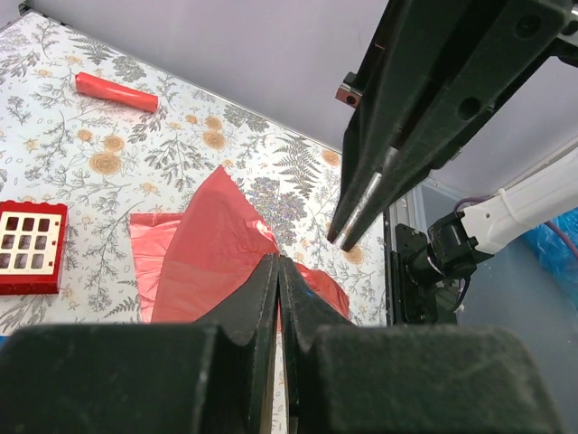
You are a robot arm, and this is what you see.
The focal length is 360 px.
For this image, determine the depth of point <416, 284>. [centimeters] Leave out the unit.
60.3
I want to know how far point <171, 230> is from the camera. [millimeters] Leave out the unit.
479
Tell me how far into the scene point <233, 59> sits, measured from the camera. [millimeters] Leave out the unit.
652
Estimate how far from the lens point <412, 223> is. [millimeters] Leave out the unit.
710
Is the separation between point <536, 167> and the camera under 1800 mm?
Yep.
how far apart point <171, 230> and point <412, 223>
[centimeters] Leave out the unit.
47.2
